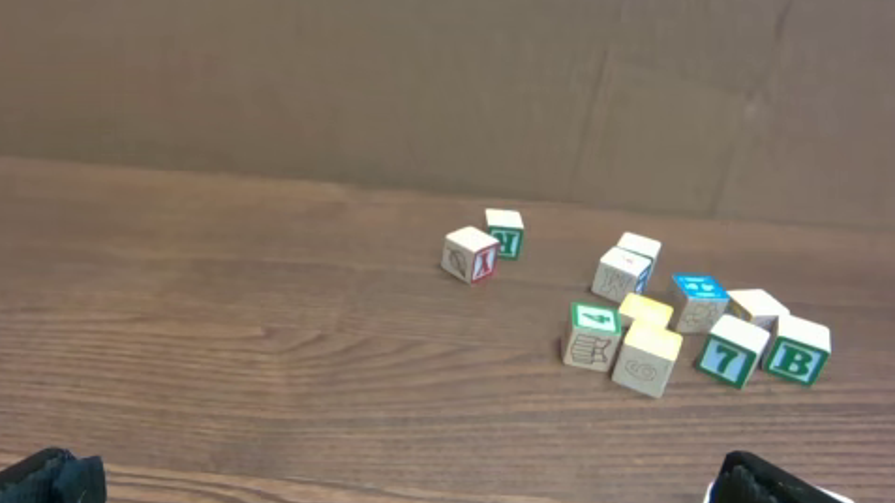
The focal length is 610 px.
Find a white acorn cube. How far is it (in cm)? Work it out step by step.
Position in the image: (470, 246)
Edges: (443, 249), (496, 260)
Size in pixels = sqrt((496 - 443)^2 + (260 - 249)^2) = 54 px
Actual size ≈ 4.2 cm
Depth = focal length * actual size / size in pixels = 610 * 4.2 / 54 = 47.4 cm
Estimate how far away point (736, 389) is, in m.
0.382
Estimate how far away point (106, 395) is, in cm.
33.8
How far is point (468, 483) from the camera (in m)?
0.304
